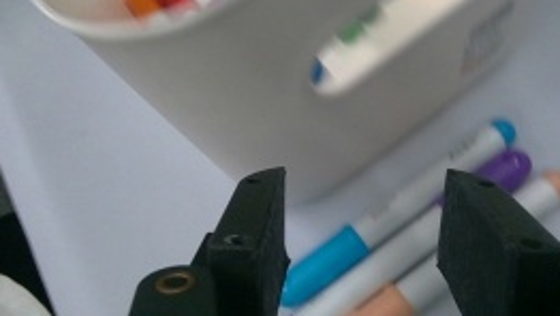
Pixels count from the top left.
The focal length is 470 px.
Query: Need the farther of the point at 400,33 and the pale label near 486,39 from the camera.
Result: The point at 400,33
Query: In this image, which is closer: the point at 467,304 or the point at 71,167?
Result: The point at 467,304
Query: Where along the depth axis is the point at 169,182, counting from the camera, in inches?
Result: Roughly 10.3 in
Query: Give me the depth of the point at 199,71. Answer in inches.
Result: Roughly 4.5 in
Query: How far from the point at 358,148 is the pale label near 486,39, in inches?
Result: Roughly 2.8 in
